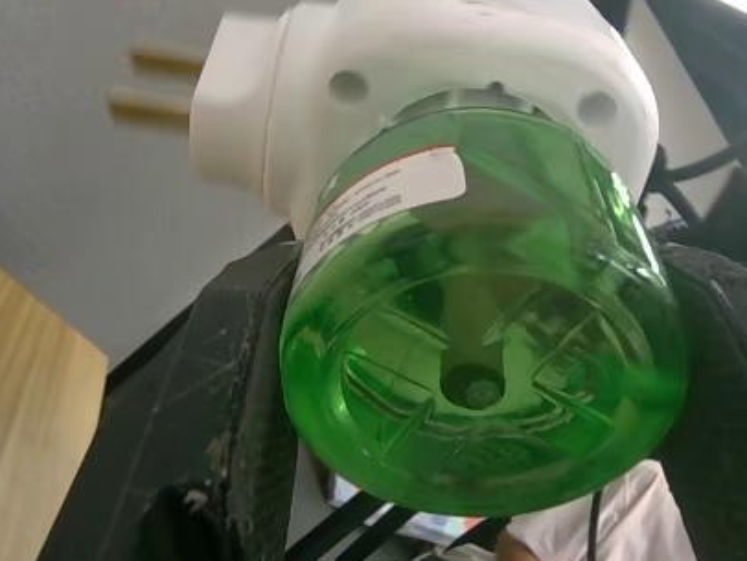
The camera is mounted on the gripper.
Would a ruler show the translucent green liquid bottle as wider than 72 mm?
No
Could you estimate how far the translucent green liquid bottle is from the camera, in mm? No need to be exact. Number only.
77
